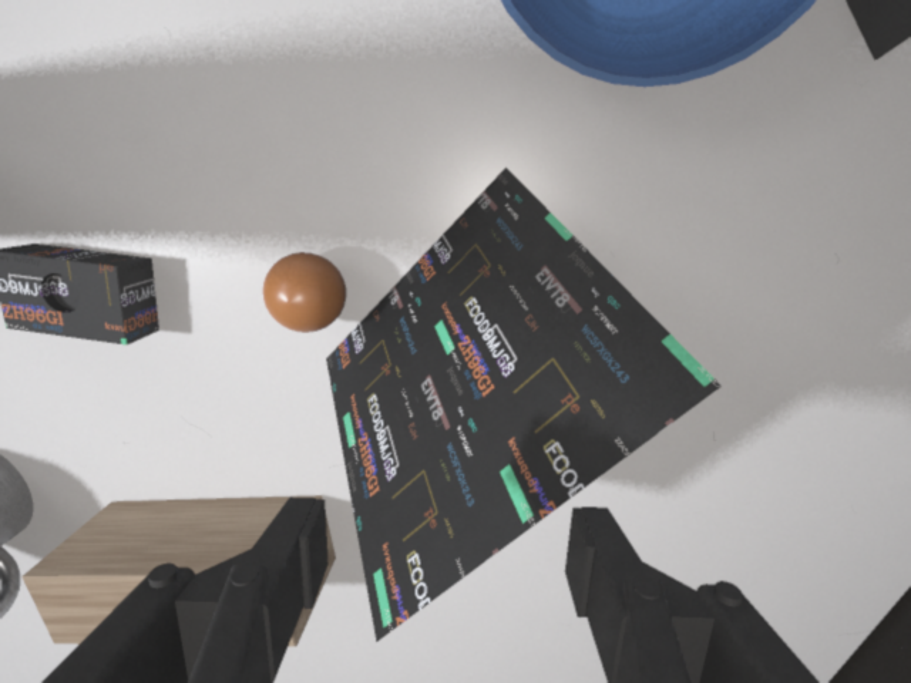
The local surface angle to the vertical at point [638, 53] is 44 deg.
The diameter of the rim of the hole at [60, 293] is 21 millimeters.
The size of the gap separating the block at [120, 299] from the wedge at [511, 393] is 98 millimeters.
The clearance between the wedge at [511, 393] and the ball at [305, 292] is 15 millimeters.
